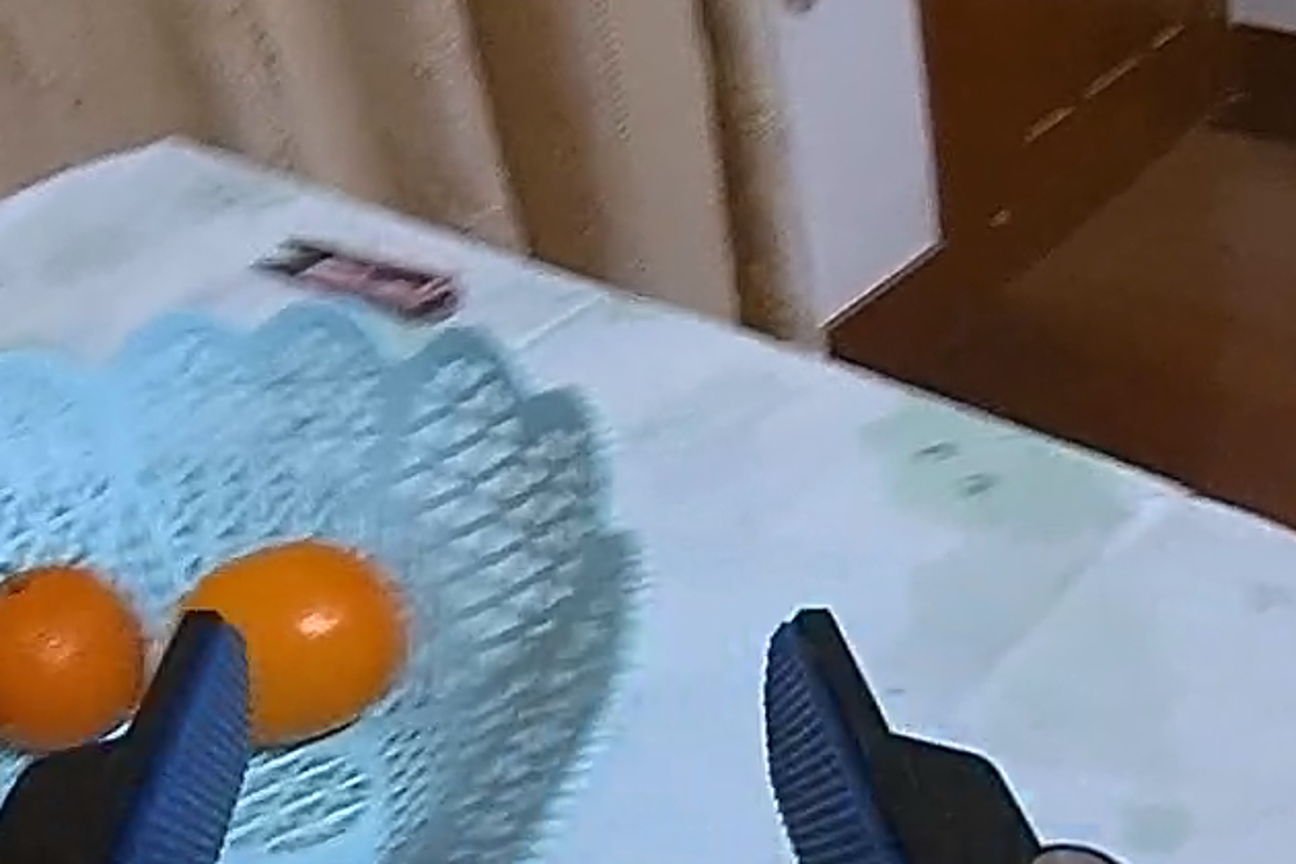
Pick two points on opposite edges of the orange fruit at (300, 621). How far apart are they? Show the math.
True size ≈ 3.4 cm
Opposite edges: (263, 550), (353, 719)
Size in the image = √((353 − 263)² + (719 − 550)²) = 191 px
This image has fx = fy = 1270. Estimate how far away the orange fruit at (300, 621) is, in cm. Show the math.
Depth = focal length × true size / size in the image = 1270 × 3.4 / 191 = 22.6 cm
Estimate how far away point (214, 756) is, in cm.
10.7
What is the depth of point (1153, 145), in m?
1.912
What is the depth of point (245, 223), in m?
0.481
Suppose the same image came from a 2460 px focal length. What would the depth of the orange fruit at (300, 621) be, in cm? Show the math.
Depth = focal length × true size / size in the image = 2460 × 3.4 / 191 = 43.8 cm
